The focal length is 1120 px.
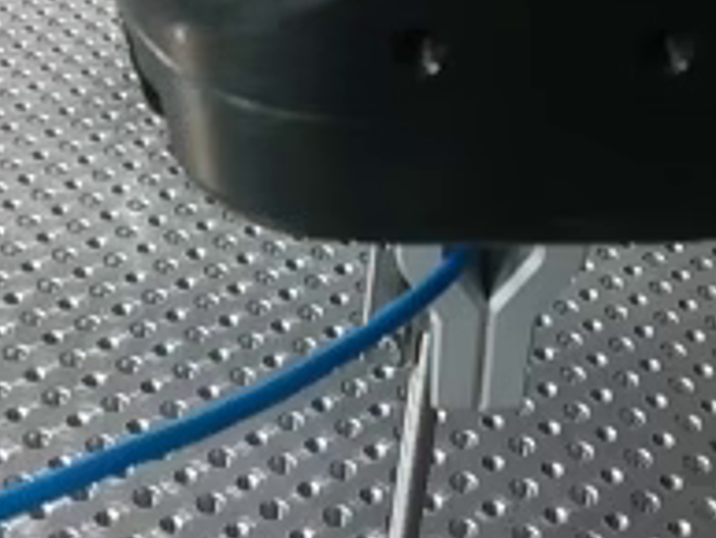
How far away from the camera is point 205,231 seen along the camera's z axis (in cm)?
46.9

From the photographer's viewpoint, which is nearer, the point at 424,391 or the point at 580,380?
the point at 424,391

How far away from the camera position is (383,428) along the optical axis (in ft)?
1.256

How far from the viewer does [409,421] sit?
265mm

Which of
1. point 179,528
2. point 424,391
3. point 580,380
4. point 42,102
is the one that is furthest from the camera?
point 42,102

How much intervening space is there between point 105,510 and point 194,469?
0.031 m

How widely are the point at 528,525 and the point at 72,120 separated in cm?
30.0

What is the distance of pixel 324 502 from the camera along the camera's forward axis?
13.92 inches

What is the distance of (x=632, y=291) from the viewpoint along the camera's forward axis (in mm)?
455

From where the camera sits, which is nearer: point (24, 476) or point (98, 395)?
point (24, 476)

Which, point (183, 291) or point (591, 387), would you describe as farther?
point (183, 291)

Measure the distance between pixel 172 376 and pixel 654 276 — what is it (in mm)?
203

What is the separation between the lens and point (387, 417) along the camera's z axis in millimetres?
387

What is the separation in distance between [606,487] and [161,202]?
226 millimetres

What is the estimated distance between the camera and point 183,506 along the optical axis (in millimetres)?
349

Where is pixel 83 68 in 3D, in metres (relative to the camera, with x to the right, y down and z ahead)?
(-0.137, -0.100, 0.575)

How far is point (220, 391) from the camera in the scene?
393 mm

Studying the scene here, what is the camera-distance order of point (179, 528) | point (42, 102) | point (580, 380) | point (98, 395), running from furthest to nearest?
1. point (42, 102)
2. point (580, 380)
3. point (98, 395)
4. point (179, 528)

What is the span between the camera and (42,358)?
400 millimetres

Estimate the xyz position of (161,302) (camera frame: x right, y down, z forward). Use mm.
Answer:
(-74, 13, 430)

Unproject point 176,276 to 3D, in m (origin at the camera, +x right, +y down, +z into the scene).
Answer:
(-0.071, 0.003, 0.443)

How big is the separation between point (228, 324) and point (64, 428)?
0.256 feet

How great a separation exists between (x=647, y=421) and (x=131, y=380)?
0.596 ft
